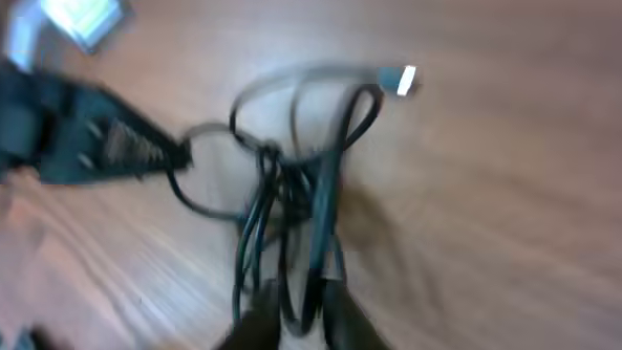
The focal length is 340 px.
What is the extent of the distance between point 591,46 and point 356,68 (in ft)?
0.606

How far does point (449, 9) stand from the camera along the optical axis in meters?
0.306

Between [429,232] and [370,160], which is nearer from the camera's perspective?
[429,232]

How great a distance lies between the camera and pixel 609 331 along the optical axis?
22.6 cm

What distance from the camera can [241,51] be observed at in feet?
1.318

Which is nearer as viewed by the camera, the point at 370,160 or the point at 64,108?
the point at 64,108

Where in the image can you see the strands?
(287, 193)

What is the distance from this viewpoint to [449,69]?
11.70 inches

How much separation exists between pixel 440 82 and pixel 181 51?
1.087 feet

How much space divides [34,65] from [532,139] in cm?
34.1

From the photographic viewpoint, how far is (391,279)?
0.288m

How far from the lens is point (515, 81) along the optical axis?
0.899 ft

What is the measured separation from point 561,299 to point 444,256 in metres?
0.080

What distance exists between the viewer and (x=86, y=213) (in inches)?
18.61

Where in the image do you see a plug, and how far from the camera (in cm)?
(404, 82), 31.3 cm

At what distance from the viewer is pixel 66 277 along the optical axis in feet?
1.537

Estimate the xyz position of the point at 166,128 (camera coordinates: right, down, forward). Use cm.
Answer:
(-18.7, -6.0, 43.4)

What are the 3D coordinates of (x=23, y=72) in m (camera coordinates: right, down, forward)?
(-0.151, -0.054, 0.174)

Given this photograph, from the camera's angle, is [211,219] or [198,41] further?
[198,41]
